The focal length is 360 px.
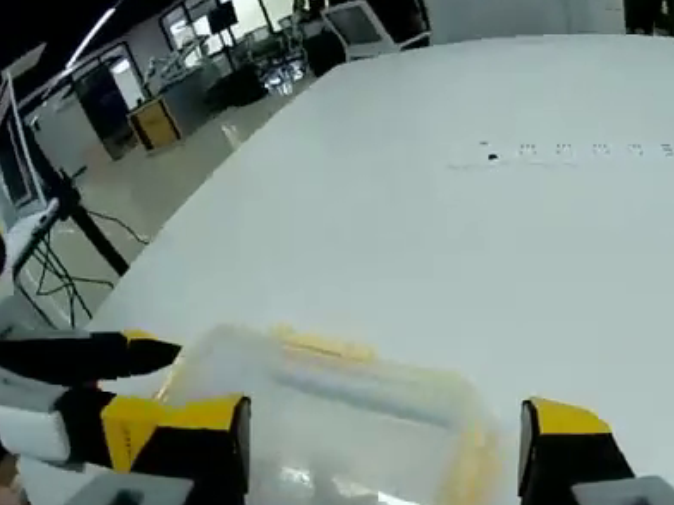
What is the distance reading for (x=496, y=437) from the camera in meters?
0.17

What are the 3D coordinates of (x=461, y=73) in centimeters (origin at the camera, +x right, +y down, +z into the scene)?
(23.4, -34.6, 60.4)

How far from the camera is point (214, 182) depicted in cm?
61.9

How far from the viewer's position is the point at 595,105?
364mm

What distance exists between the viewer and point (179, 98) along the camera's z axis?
4226mm

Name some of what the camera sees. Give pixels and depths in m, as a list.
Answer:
- container (346, 468): 0.194 m

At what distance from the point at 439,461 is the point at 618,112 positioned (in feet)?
1.49

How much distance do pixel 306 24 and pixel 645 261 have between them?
4.71 m

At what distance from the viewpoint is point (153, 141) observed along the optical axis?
182.25 inches

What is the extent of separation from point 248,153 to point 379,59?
0.51 meters

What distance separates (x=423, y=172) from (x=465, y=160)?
0.05 metres

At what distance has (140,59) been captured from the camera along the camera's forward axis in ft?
15.99

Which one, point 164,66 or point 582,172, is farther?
point 164,66

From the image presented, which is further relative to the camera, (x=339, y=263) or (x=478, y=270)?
(x=339, y=263)

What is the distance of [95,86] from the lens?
4.60m

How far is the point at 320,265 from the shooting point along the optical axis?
0.34 meters

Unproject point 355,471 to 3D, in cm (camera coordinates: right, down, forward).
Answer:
(0.7, 13.3, 19.0)

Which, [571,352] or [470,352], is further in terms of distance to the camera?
[470,352]
